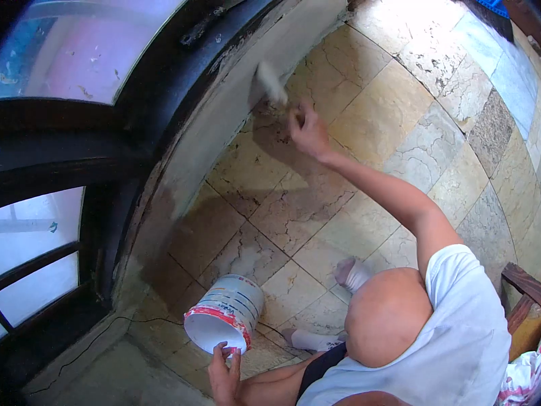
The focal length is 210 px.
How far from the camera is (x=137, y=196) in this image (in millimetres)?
341

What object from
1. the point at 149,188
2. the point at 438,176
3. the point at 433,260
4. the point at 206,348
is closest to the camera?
the point at 433,260

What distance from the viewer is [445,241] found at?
0.206 meters

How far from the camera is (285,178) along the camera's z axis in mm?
497

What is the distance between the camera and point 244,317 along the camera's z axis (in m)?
0.433

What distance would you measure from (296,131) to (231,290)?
0.412 meters

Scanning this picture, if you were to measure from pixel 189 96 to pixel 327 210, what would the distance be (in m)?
0.389

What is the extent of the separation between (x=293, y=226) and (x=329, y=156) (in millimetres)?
227

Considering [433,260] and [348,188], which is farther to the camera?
[348,188]

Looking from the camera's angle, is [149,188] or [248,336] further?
[248,336]

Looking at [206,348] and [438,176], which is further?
[206,348]

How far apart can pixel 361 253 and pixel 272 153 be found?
1.114 feet

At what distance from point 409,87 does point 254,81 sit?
0.388 metres

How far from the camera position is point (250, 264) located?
0.563 m

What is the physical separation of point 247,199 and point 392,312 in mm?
433

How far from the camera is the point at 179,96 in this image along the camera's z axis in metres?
0.279

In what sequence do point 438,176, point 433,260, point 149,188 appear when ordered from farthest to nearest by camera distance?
point 438,176, point 149,188, point 433,260

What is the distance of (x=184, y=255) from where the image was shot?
23.71 inches

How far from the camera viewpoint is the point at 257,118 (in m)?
0.485

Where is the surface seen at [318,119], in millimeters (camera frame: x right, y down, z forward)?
(87, -152, 350)

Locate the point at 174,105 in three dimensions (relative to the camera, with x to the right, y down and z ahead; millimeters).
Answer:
(-156, -156, 285)

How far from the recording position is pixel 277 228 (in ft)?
1.727

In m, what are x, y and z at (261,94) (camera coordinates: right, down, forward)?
(-0.025, -0.258, 0.448)
